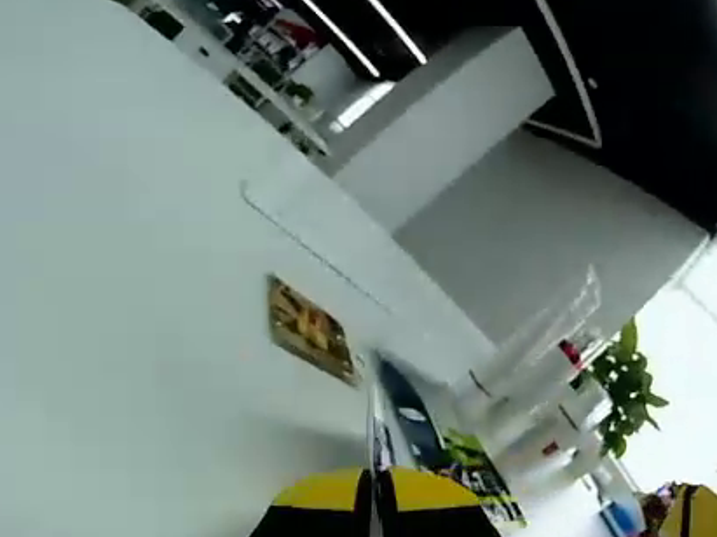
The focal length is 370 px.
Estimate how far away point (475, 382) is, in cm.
32.7
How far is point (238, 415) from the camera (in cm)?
12.6
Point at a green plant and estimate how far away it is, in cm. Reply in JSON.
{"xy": [630, 382], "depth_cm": 71.4}
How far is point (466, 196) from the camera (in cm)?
339.8
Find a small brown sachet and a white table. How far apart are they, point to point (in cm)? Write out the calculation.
Small brown sachet: pixel (313, 330), depth ≈ 22.6 cm
White table: pixel (54, 297), depth ≈ 9.1 cm
Difference in the image plane ≈ 7.4 cm
Depth difference = 22.6 - 9.1 = 13.5 cm
Total distance = sqrt(difference in the image plane^2 + depth difference^2) = sqrt(7.4^2 + 13.5^2) = 15.4 cm
